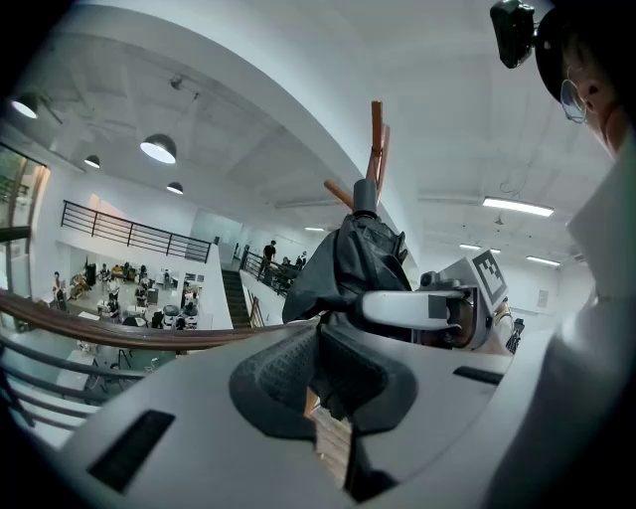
Comparing the umbrella seen at 357,258 with point 245,262, the nearer to the camera is the umbrella seen at 357,258.
The Euclidean distance from point 245,262 to the umbrella seen at 357,258 measures 21.7 feet.
The scene depth at point 431,189 is 8.6 feet.
